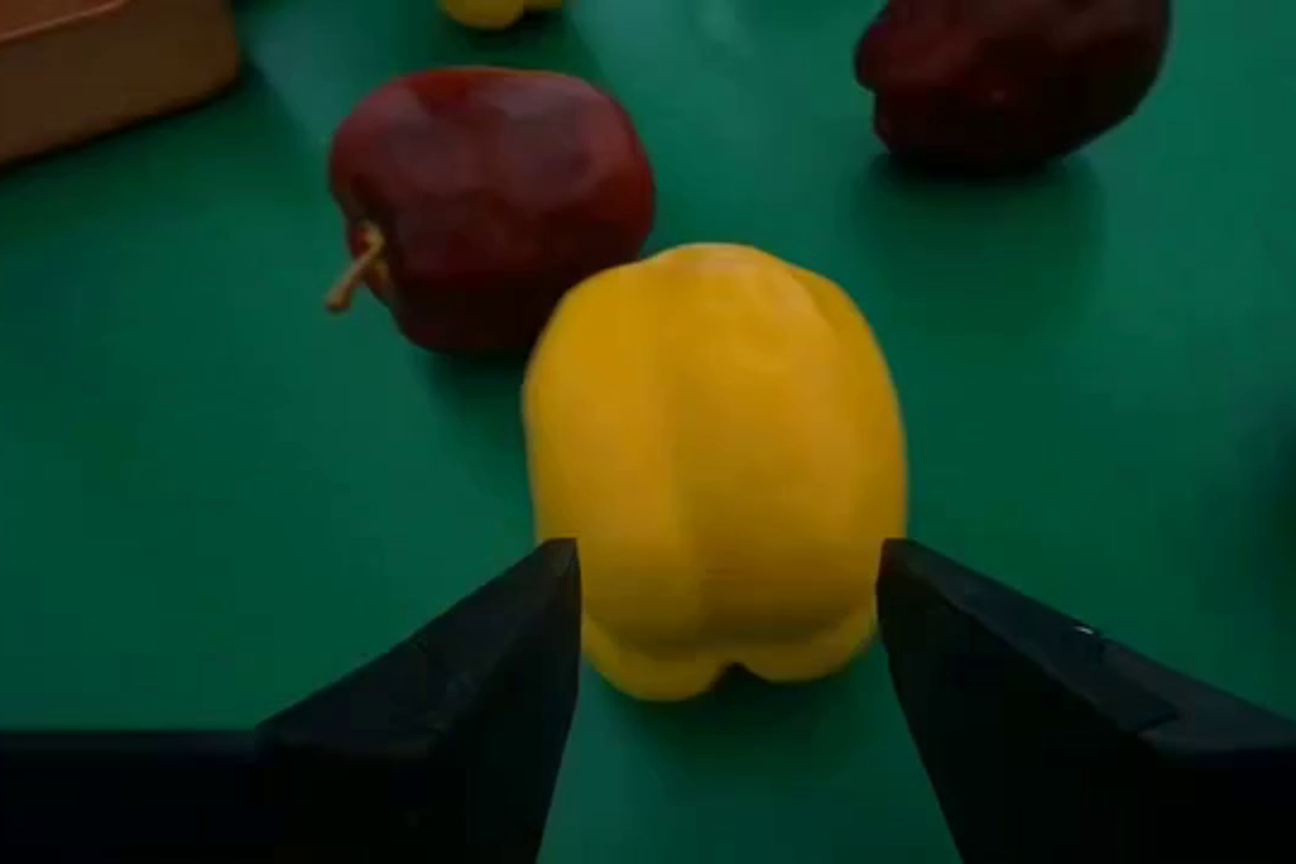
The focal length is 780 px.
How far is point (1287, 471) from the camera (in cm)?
17.9
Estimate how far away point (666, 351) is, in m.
0.127
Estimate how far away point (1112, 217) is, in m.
0.240
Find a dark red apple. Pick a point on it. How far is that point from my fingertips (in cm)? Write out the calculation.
Where the fingertips would meet: at (740, 568), depth ≈ 10.9 cm
Dark red apple: at (490, 171), depth ≈ 19.0 cm
Forward = object depth − fingertip depth = 19.0 − 10.9 = 8.1 cm
Right of the fingertips ≈ -5.3 cm
Down from the fingertips ≈ -8.3 cm
Straight-line distance = √(forward² + right² + down²) = √(8.1² + (-5.3)² + (-8.3)²) = 12.8 cm
